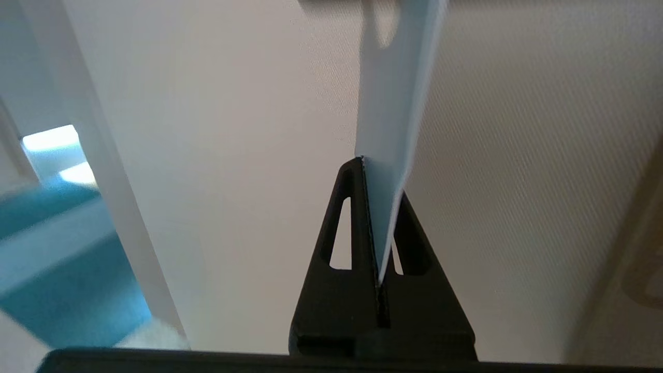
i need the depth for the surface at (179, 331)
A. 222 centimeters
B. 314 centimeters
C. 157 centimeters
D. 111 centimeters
D
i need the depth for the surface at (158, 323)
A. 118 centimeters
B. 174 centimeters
A
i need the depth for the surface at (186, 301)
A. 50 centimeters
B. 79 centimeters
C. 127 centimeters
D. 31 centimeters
B
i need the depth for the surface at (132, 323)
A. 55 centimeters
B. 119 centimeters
B
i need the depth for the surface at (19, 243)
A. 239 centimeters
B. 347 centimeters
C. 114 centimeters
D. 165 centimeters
D
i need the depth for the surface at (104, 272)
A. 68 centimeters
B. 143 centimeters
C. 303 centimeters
B
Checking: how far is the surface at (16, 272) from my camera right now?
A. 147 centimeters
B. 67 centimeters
A
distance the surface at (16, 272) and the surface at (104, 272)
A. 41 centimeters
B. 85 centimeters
A
